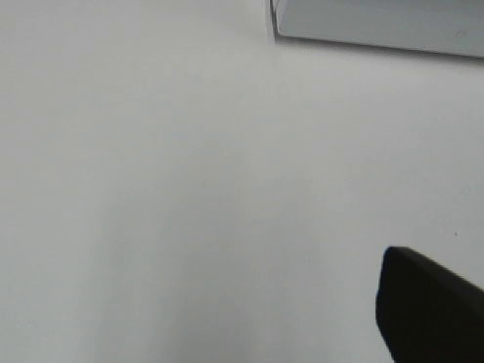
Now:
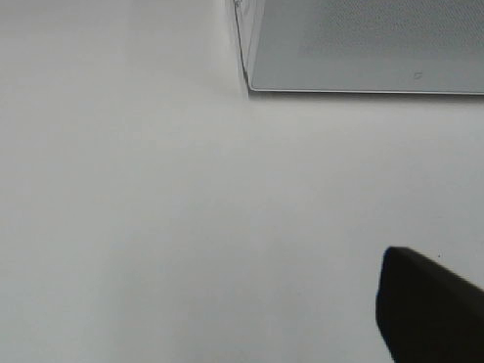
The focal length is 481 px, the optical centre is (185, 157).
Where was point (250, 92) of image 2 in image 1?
[277, 37]
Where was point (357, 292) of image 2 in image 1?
[369, 263]
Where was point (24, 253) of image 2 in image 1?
[27, 194]
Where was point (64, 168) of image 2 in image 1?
[71, 105]
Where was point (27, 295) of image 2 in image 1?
[29, 239]
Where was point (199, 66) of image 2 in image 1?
[224, 1]
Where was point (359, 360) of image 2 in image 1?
[364, 333]
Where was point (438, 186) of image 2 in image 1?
[465, 158]
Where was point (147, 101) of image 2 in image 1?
[164, 36]
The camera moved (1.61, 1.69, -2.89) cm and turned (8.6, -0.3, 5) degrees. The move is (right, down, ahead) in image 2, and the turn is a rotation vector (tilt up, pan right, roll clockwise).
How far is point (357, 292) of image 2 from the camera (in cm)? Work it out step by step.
Match in image 1: (369, 263)
Lens distortion: small
Without the rotation = (369, 263) rotated by (-8.6, 0.3, -5) degrees = (392, 324)
Shift in x = 392 - 357 = 35 px
Pixels from centre = 392 - 185 = 207 px
Depth = (focal length · move right - pixels from centre · move ahead) / shift = (481 · 1.61 - 207 · (-2.89)) / 35 = (774.41 - (-598.23)) / 35 = 1372.64 / 35 = 39.2 cm
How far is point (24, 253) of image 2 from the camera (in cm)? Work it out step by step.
Match in image 1: (27, 194)
Lens distortion: small
Without the rotation = (27, 194) rotated by (-8.6, 0.3, -5) degrees = (33, 282)
Shift in y = 282 - 253 = 29 px
Pixels from centre = 282 - 157 = 125 px
Depth = (focal length · move down - pixels from centre · move ahead) / shift = (481 · 1.69 - 125 · (-2.89)) / 29 = (812.89 - (-361.25)) / 29 = 1174.14 / 29 = 40.5 cm
